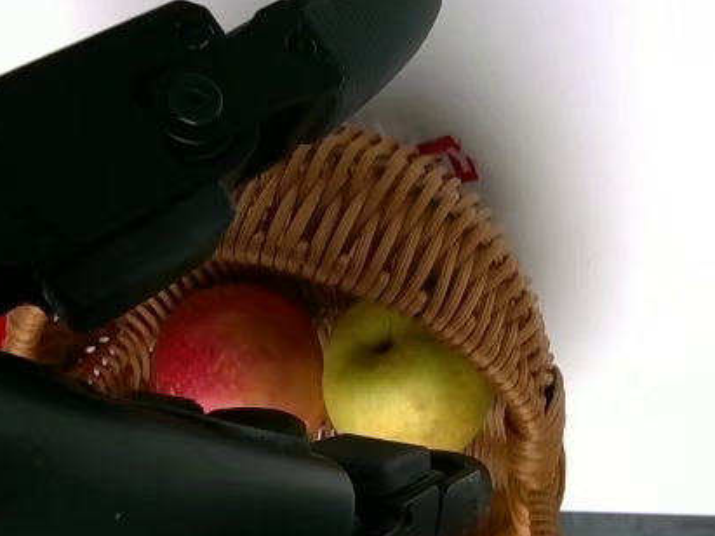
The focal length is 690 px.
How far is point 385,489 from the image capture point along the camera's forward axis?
0.108 m

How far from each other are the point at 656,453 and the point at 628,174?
0.543 ft

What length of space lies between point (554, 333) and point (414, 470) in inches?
7.40

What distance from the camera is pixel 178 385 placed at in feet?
0.708

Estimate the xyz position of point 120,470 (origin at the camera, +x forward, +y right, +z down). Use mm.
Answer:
(63, -22, 19)

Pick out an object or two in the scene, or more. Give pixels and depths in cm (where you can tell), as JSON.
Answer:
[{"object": "yellow-green fruit", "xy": [404, 376]}, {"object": "wicker", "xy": [387, 228], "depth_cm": 16.6}, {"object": "red apple", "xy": [239, 350]}]

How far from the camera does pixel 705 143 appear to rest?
22.0cm

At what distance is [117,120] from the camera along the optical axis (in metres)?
0.078

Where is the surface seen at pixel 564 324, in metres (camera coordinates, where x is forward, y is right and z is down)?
(0.284, 0.086, 0.024)

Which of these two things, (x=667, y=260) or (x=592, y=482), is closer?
(x=667, y=260)

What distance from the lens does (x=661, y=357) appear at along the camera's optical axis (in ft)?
0.945

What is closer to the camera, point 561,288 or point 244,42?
point 244,42

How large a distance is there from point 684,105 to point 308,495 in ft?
0.613

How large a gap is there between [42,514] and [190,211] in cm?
3.7

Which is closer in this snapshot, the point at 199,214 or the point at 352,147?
the point at 199,214

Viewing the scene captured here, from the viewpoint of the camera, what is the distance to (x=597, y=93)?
8.44 inches

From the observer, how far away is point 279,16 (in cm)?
8.9

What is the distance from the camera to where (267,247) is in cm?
15.3
